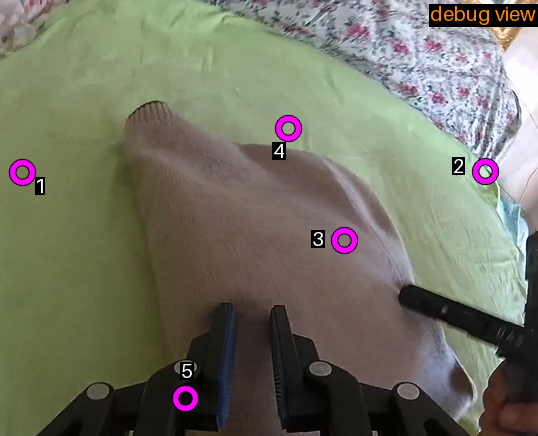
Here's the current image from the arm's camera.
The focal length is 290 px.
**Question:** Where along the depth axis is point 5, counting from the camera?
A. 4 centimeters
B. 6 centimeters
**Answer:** B.

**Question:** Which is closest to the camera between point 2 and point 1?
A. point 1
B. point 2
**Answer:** A.

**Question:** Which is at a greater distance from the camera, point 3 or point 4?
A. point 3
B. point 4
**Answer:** B.

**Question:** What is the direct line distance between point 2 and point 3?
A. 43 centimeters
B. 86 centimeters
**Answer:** B.

